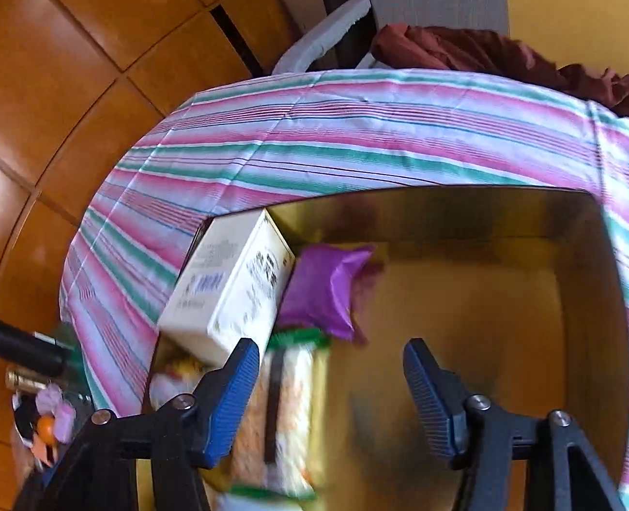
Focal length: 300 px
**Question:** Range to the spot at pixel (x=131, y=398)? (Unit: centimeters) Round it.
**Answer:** About 24 centimeters

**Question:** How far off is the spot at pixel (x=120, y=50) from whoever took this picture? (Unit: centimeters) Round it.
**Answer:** About 54 centimeters

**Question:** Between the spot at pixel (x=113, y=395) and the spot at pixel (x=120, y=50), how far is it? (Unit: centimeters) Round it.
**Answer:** About 83 centimeters

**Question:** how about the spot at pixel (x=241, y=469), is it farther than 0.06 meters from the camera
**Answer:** Yes

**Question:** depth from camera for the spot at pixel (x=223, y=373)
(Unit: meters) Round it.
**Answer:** About 0.09 meters

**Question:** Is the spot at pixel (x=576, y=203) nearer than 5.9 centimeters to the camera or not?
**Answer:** No

